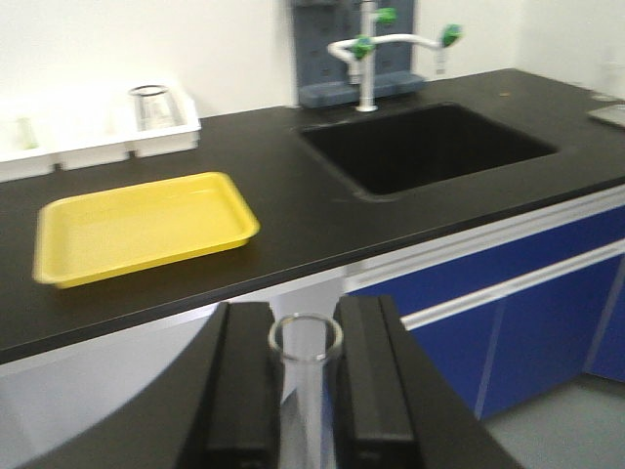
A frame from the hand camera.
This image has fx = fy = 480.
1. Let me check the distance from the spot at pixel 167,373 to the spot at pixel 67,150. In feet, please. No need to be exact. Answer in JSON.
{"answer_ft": 3}
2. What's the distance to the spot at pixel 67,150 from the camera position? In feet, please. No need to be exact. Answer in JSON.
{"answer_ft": 3}
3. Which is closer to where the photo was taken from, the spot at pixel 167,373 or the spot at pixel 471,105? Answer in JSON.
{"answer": "spot at pixel 167,373"}
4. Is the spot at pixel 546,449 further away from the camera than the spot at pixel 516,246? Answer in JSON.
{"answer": true}
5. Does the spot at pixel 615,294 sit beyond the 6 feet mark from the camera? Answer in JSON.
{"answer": false}
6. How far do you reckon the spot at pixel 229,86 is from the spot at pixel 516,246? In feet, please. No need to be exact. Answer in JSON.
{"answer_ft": 3}
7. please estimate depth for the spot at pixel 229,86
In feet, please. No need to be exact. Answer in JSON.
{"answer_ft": 4}
